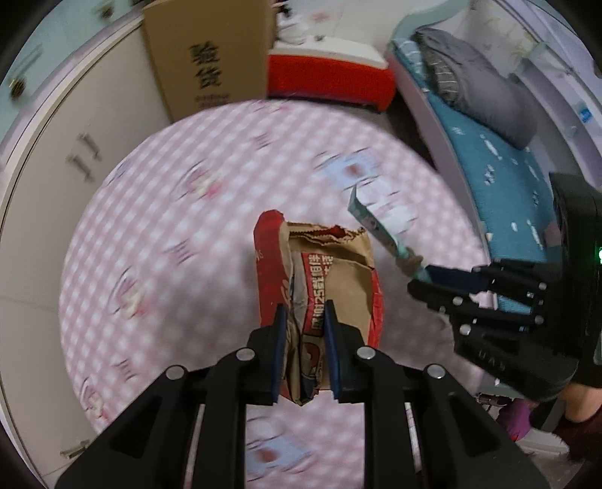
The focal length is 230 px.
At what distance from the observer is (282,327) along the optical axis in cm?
9.9

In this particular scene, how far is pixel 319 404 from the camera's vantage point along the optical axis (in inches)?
7.23

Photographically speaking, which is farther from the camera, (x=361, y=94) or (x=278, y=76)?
(x=361, y=94)

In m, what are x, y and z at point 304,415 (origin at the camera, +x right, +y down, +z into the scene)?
(0.002, 0.154, 0.178)

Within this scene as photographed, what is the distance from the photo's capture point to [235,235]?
0.22 m

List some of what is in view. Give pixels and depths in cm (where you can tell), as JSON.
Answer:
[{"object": "tall cardboard box", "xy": [207, 56]}, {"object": "teal wrapper", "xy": [376, 226]}, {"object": "teal sheet", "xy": [500, 177]}, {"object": "grey blanket", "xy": [470, 75]}, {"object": "pink checked cloth", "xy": [169, 226], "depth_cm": 21.2}]

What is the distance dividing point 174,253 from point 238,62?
32.94 inches

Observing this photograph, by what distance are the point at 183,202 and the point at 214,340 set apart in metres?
0.15

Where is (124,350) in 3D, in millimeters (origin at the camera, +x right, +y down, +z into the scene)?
(-182, 101, 167)

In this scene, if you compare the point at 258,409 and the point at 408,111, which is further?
the point at 408,111

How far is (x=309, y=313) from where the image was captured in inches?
4.37

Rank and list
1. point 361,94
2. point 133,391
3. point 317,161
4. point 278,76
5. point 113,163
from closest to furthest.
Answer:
1. point 133,391
2. point 317,161
3. point 113,163
4. point 278,76
5. point 361,94

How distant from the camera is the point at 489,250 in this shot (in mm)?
630

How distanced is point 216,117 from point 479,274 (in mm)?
344

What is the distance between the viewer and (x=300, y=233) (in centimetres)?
12.4

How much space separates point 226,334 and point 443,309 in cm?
17.8

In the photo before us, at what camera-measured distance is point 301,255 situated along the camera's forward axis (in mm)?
119

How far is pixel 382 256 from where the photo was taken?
0.768ft
